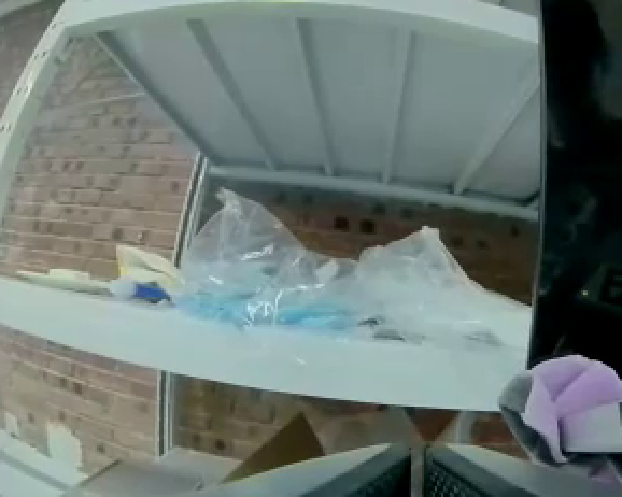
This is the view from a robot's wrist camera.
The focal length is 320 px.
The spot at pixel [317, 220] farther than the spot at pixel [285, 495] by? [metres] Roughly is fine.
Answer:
~0.96 m
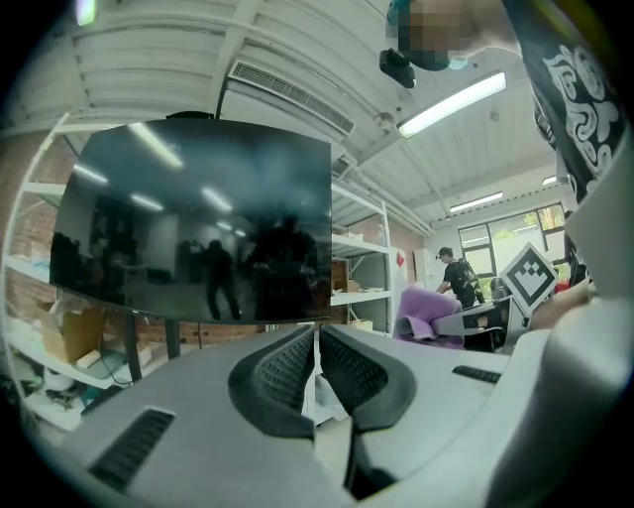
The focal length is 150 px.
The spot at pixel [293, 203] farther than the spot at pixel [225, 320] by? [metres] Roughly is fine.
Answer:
~0.12 m
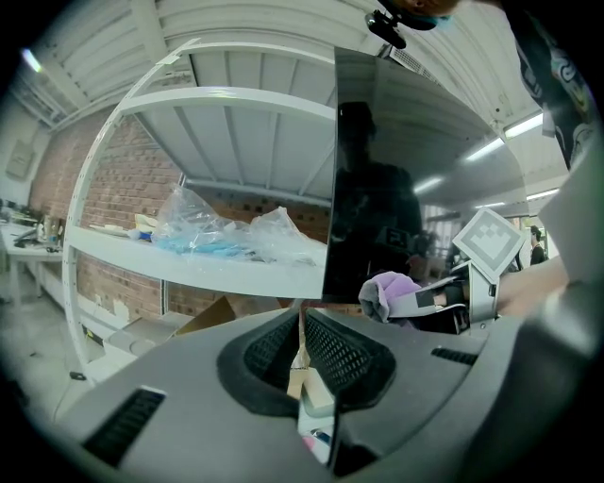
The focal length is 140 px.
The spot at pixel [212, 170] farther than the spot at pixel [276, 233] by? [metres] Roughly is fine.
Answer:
~0.28 m
